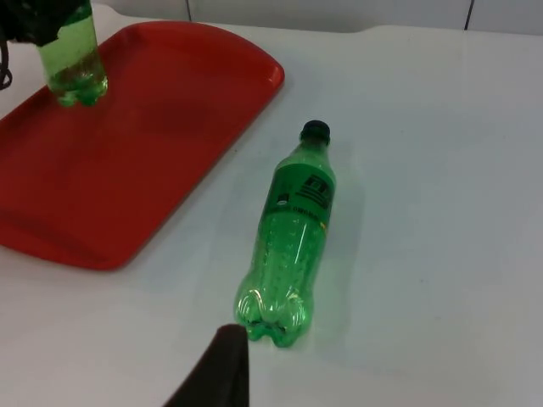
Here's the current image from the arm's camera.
Which is nearer to us in this shot, the bottle at pixel (274, 298) or the tray?
=> bottle
Grasp planning: width of the bottle at pixel (274, 298)? Give it in inches. Number only.
=> 2.3
i need the depth for the black cap
Give it in inches. Number only.
=> 20.9
